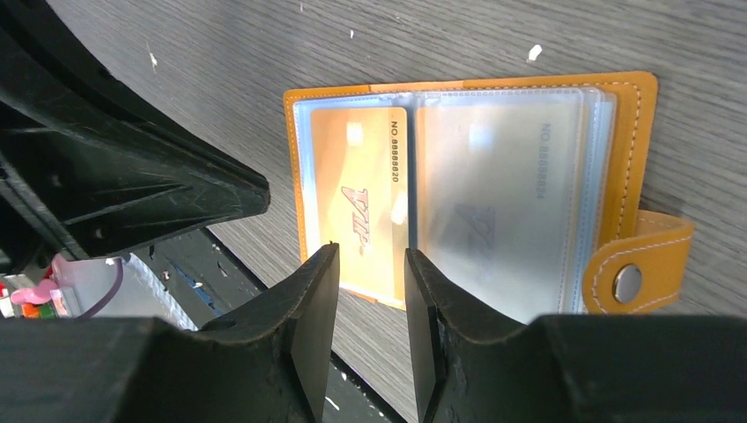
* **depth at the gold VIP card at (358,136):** 16.5 centimeters
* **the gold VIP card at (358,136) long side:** 8.8 centimeters
